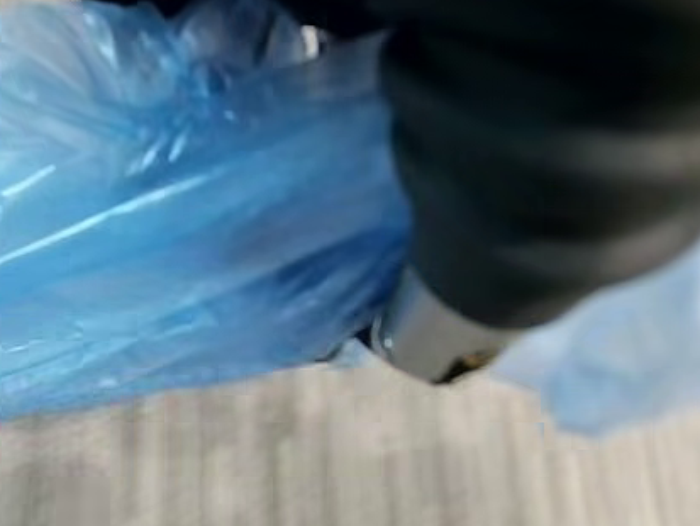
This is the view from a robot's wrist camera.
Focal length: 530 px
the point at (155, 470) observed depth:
629 mm
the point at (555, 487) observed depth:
1054 mm
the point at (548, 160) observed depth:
51 mm
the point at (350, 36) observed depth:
94 mm
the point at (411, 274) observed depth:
82 mm
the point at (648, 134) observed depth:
47 mm
